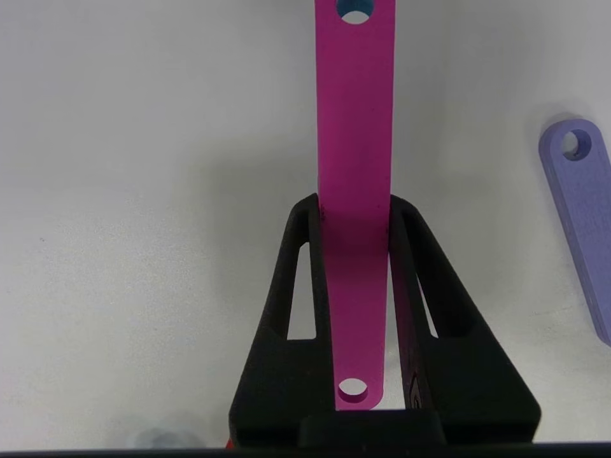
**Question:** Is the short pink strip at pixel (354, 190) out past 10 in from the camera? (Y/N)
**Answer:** N

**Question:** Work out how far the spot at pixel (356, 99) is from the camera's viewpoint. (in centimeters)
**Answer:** 11 cm

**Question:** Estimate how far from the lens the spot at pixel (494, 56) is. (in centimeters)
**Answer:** 13 cm

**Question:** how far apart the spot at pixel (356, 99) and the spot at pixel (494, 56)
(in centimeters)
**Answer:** 6 cm

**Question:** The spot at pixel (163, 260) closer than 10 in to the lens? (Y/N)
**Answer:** Y

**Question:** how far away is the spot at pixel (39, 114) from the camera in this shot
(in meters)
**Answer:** 0.15 m

